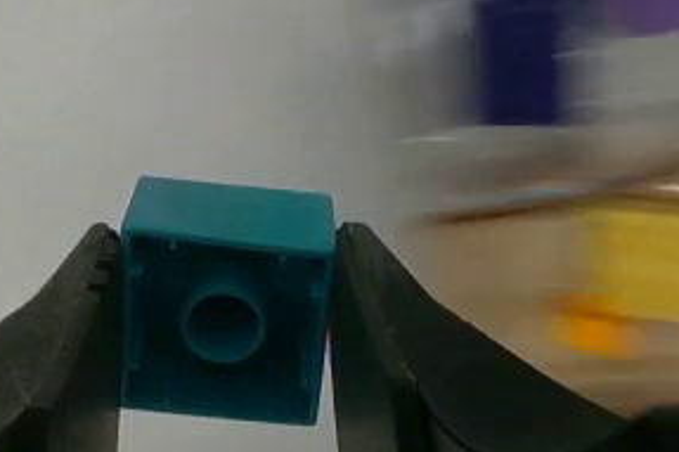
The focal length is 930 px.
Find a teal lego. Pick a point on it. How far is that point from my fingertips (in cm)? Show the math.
Where the fingertips would meet: pixel (228, 247), depth ~ 14.9 cm
Teal lego: pixel (225, 261), depth ~ 13.3 cm
Ahead = object depth - fingertip depth = 13.3 - 14.9 = -1.6 cm
Right of the fingertips ~ 0.0 cm
Down from the fingertips ~ 0.0 cm
Distance = sqrt(ahead**2 + right**2 + down**2) = sqrt((-1.6)**2 + 0.0**2 + 0.0**2) = 1.6 cm
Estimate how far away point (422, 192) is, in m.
0.28
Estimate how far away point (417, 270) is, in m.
0.29
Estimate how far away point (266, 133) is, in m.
0.30
